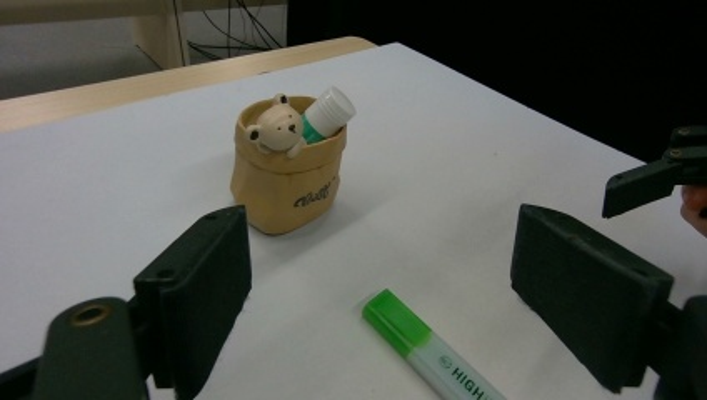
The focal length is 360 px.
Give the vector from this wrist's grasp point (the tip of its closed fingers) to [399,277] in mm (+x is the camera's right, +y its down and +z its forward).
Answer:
(24, 49, 151)

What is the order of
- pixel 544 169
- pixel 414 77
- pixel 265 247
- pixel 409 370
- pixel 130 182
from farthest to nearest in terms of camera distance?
pixel 414 77 > pixel 544 169 > pixel 130 182 > pixel 265 247 > pixel 409 370

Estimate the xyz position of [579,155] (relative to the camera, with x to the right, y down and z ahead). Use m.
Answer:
(0.273, -0.054, 0.434)

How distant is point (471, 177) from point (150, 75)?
1.349 ft

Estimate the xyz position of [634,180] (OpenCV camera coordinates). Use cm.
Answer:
(15.5, -1.1, 19.8)

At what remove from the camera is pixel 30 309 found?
0.673 ft

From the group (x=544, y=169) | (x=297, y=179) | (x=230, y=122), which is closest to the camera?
(x=297, y=179)

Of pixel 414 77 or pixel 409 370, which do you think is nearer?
pixel 409 370

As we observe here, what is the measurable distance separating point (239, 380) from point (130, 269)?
10.5 cm

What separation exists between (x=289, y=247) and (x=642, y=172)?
0.225 meters

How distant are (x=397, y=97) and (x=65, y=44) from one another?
209.2cm

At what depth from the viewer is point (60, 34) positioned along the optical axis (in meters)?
1.858

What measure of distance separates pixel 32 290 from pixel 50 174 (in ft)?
0.369

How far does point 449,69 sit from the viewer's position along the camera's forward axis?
573 mm

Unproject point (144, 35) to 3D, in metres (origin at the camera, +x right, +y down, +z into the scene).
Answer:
(-1.019, -0.804, 1.750)

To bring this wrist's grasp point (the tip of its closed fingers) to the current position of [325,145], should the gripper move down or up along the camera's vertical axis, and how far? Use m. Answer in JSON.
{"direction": "up", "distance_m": 0.044}

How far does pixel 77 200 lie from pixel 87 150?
0.064 metres

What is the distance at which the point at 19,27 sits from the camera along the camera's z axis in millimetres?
1836

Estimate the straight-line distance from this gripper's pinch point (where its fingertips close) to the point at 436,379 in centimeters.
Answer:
13.5

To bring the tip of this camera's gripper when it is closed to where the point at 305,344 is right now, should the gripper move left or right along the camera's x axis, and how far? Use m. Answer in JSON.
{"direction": "left", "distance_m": 0.038}

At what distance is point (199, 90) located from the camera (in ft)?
1.336

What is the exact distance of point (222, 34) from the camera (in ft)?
6.407

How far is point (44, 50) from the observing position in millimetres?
1715

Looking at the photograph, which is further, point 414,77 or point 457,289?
point 414,77

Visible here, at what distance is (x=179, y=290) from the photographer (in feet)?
0.204

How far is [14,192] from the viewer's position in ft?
0.865

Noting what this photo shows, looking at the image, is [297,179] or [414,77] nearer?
[297,179]
